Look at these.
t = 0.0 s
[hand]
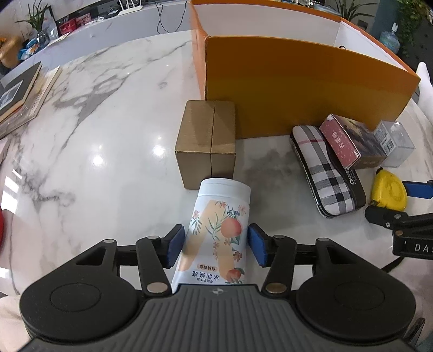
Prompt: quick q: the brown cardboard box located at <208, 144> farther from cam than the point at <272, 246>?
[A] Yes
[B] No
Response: A

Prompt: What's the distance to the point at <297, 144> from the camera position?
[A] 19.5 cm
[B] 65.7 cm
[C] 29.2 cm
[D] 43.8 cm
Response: A

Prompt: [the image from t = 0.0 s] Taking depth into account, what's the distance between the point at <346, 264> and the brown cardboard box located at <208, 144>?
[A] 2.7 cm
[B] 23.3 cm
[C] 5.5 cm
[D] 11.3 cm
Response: D

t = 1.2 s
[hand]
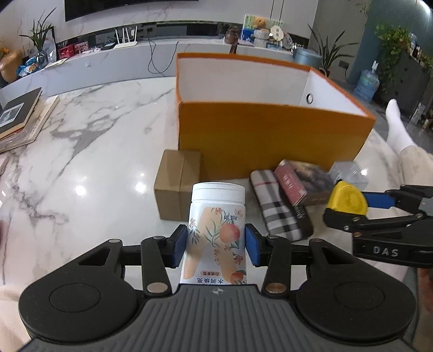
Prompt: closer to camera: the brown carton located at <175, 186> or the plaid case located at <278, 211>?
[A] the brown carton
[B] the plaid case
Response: A

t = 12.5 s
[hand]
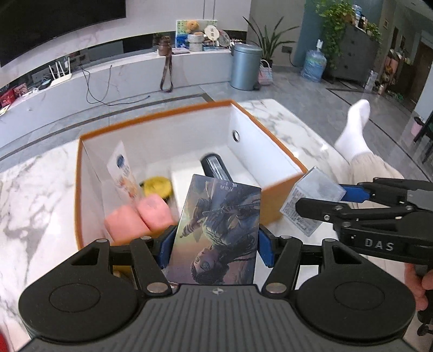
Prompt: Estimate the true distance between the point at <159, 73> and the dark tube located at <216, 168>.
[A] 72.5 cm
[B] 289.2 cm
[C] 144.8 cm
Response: C

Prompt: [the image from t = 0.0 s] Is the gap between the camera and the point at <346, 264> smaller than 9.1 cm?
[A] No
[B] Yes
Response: B

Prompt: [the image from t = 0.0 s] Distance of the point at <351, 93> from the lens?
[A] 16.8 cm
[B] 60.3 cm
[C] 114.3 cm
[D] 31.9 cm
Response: A

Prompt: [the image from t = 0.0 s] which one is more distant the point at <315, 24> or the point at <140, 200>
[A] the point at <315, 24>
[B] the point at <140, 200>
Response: A

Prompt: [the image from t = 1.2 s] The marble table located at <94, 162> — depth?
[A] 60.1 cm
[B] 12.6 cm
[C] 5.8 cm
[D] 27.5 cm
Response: D

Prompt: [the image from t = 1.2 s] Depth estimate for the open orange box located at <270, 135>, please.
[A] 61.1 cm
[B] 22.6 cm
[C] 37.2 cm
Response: B

